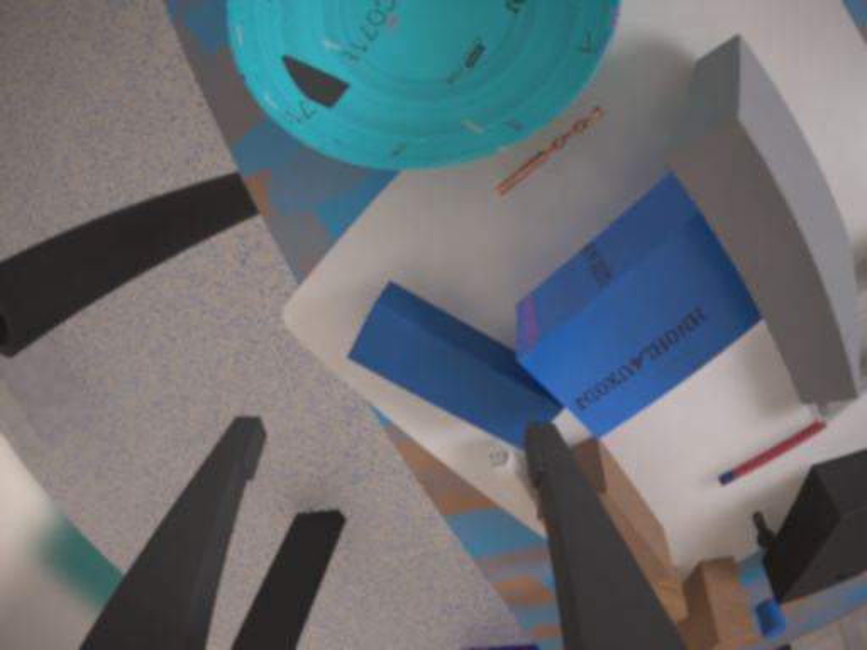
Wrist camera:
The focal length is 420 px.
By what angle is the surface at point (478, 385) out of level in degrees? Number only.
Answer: 0
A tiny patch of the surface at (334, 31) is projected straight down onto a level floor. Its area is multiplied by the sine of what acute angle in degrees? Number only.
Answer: 66
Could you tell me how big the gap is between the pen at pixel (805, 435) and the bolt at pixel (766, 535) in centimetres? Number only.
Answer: 5.0
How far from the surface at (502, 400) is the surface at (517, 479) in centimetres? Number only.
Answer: 6.5
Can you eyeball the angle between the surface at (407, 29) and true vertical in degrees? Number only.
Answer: 90
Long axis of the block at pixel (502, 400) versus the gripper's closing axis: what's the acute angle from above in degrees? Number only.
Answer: 27
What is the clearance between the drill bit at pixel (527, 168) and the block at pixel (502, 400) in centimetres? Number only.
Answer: 5.6
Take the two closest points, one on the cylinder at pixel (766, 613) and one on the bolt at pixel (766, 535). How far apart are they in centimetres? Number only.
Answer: 15.6
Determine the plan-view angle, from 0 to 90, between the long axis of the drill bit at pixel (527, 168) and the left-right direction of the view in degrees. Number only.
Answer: 43
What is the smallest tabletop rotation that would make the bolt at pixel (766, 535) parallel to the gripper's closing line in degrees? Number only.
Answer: 47
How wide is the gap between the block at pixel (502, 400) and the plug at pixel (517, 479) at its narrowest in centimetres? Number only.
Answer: 1.5
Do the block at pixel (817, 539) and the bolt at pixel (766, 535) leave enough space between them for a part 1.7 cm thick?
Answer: no
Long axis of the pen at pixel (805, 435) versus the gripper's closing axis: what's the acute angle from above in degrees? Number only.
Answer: 37
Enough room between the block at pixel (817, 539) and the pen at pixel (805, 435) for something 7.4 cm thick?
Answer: no
